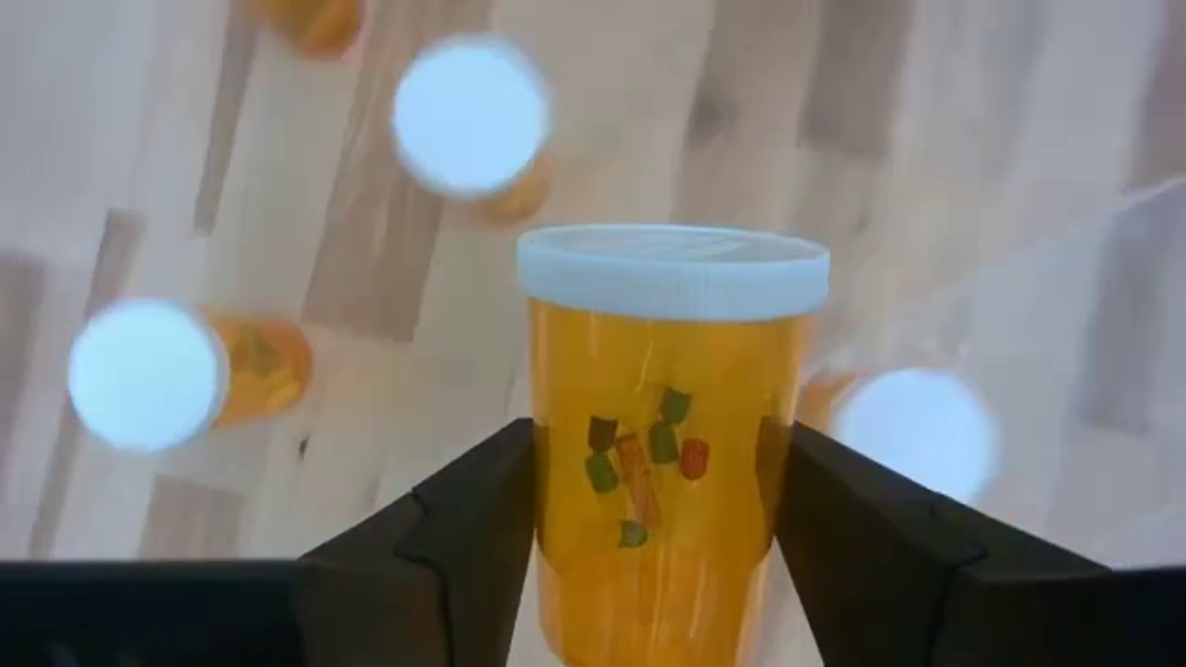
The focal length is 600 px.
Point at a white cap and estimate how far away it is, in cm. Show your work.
Pixel: (151, 371)
Opposite edges: (69, 376), (227, 376)
Apparent size = 227 - 69 = 158 px
Physical size ~ 4.6 cm
Distance = focal length * physical size / apparent size = 600 * 4.6 / 158 = 17.5 cm
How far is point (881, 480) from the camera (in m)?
0.08
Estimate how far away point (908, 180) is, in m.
0.24
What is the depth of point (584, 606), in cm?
8.8
